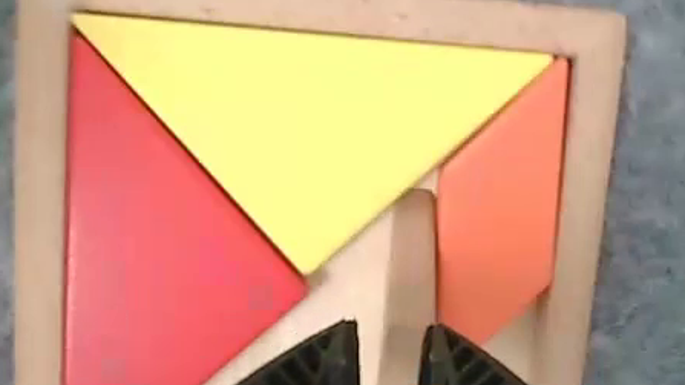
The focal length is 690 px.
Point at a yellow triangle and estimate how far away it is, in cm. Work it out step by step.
Pixel: (314, 128)
Edges: (292, 262), (312, 34)
Apparent span = sqrt((312 - 292)^2 + (262 - 34)^2) = 229 px
True span: about 4.6 cm
Depth = focal length * true span / apparent span = 690 * 4.6 / 229 = 13.9 cm
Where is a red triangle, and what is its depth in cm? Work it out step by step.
Pixel: (175, 281)
Edges: (67, 265), (293, 269)
Apparent span = sqrt((293 - 67)^2 + (269 - 265)^2) = 226 px
True span: about 4.6 cm
Depth = focal length * true span / apparent span = 690 * 4.6 / 226 = 14.0 cm
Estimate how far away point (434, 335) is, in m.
0.120
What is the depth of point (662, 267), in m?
0.161
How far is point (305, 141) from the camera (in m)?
0.141
